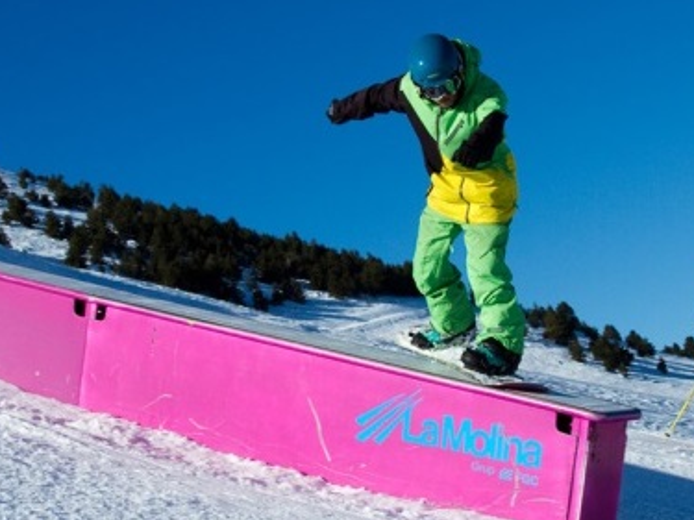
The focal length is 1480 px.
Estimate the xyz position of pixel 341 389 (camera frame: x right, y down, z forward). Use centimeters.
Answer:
(-2, 55, 632)

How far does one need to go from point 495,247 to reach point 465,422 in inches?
42.1

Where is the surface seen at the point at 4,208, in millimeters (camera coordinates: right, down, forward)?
(-5416, -822, 23499)

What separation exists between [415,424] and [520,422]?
506 millimetres

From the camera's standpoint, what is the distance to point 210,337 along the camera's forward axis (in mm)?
6931

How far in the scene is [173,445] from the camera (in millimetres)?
6725

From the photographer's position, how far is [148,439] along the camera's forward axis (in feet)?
22.2

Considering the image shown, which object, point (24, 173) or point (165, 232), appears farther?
point (24, 173)

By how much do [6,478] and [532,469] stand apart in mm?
1940

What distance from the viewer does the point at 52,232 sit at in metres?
21.8

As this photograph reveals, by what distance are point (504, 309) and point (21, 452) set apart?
219cm

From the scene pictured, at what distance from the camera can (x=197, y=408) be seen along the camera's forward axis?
6.88m

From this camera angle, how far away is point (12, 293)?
307 inches

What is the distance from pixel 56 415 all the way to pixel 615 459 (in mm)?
2766

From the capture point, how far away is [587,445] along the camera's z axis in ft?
18.0

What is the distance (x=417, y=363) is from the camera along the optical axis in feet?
20.8

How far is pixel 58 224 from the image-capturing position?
22260mm

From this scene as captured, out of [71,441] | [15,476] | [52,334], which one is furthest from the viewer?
[52,334]

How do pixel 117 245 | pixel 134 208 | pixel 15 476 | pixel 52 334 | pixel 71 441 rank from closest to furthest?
pixel 15 476, pixel 71 441, pixel 52 334, pixel 117 245, pixel 134 208

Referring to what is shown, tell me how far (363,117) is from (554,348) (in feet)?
42.5

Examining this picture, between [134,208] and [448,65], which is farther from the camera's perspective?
[134,208]

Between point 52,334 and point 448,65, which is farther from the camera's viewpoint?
point 52,334

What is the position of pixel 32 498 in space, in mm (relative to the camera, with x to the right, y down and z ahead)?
(-1062, 805, 5035)
